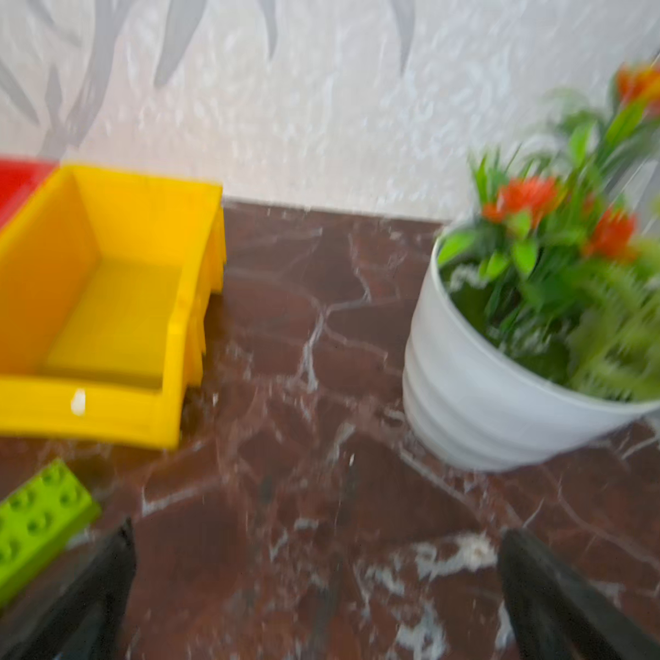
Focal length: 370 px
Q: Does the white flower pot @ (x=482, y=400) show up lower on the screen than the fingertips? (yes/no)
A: No.
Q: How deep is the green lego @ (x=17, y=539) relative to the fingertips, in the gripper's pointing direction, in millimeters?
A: 60 millimeters along the approach axis.
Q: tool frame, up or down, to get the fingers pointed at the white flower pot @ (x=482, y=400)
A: The gripper should go down.
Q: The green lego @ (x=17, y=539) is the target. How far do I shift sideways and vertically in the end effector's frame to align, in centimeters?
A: Move the gripper 14.9 centimeters to the left and 8.2 centimeters down.
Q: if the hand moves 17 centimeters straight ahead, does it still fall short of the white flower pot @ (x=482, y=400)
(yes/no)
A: no
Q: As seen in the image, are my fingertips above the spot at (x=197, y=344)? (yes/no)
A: No.
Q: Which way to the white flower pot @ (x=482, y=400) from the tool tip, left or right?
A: Right, judging by the image.
